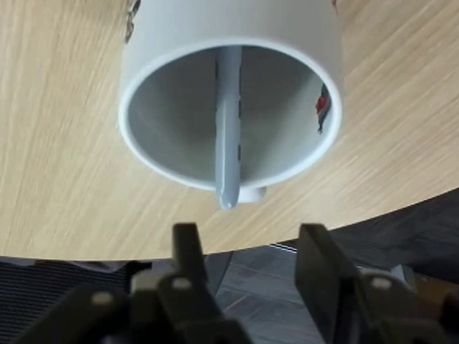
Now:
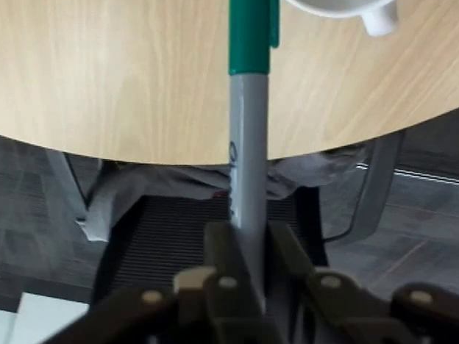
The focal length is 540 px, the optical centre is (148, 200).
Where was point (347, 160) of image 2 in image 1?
hidden
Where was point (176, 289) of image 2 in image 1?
on the gripper
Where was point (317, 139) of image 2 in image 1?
[152, 248]
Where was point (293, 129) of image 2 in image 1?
[126, 235]
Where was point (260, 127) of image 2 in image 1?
moved
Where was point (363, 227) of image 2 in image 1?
hidden
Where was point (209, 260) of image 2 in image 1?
on the gripper
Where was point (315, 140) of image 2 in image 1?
[150, 249]
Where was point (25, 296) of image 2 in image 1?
out of view
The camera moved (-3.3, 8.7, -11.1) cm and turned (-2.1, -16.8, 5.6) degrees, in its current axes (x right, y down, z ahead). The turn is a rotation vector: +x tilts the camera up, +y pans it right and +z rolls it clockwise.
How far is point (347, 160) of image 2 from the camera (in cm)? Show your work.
Same point in image 1: hidden, so can't triangulate
Estimated depth ≈ 94.2 cm
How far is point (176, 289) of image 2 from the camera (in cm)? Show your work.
Same point in image 1: it moves with the camera, so can't triangulate
Estimated depth ≈ 13.3 cm
